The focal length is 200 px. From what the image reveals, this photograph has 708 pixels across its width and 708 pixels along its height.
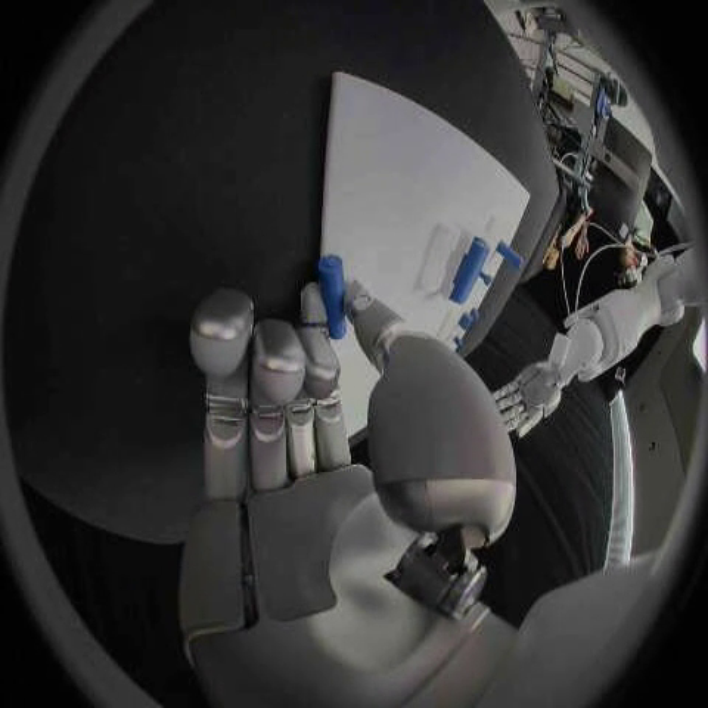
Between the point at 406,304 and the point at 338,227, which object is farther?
the point at 406,304

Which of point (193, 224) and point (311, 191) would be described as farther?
point (311, 191)

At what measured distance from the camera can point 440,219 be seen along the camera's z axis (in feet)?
0.510

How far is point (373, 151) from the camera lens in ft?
0.303

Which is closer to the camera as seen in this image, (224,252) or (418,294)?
(224,252)

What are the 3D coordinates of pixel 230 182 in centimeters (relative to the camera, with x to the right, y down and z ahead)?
(-5.6, -6.3, 7.0)

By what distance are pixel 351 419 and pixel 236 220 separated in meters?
0.280

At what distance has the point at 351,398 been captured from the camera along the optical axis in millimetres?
260

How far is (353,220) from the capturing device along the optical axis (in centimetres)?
11.5

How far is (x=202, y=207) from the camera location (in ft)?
0.226

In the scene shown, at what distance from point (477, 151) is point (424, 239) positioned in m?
0.092

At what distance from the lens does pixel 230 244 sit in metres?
0.088

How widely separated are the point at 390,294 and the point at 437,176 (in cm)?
9.3

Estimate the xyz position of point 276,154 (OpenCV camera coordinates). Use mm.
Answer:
(-35, -76, 73)

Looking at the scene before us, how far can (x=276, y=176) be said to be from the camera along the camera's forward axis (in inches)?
3.16

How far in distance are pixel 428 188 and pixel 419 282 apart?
8.2 centimetres

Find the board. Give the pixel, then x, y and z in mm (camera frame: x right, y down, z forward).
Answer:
[398, 179], at (33, -93, 112)

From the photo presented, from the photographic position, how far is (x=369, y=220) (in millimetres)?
121
